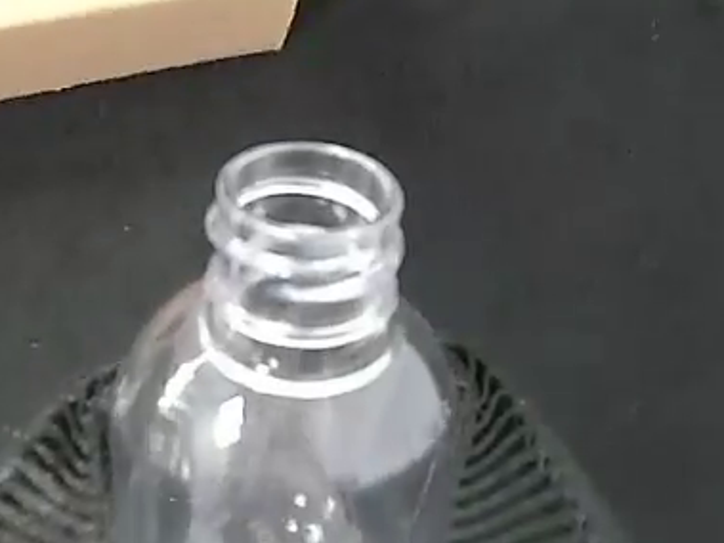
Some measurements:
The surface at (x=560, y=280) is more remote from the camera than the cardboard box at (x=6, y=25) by 7.0 centimeters.
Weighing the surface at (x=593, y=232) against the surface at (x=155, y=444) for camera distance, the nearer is the surface at (x=155, y=444).
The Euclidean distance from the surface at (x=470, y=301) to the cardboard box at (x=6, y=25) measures 12.1 centimeters.
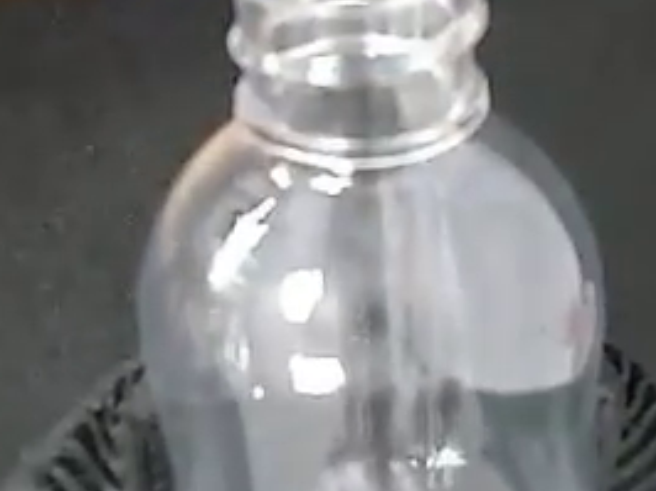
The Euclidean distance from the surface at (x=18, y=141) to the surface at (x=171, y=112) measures 3.0 centimeters.
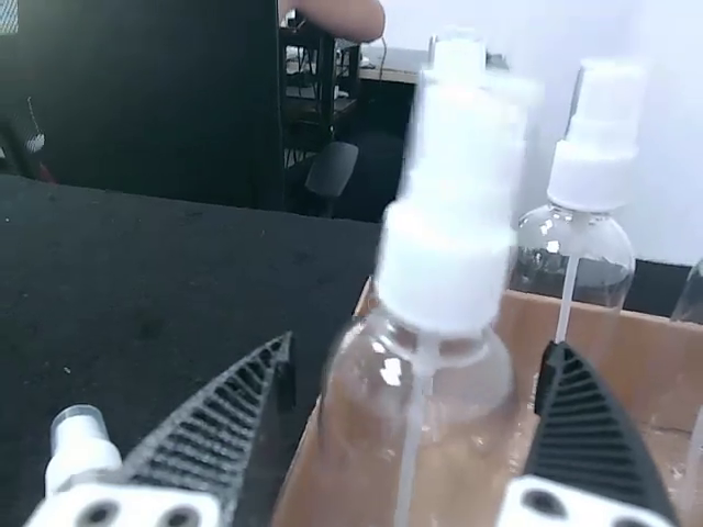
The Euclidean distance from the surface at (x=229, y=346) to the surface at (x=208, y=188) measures 43.1 centimeters.
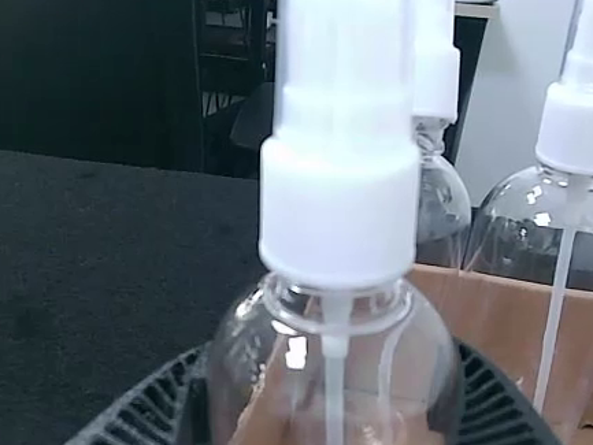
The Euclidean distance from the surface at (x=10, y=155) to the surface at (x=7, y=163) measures 0.9 centimeters.
